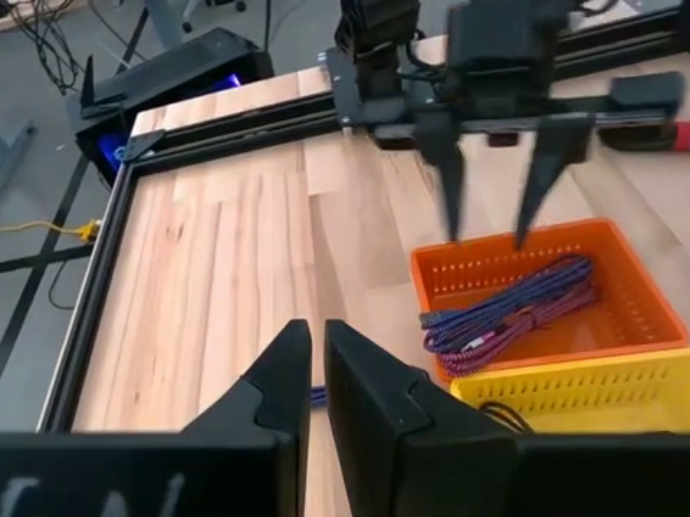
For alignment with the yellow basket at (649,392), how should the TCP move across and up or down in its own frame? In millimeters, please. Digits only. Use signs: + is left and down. (-238, 132)
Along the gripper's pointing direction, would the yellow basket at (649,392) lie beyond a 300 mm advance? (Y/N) N.
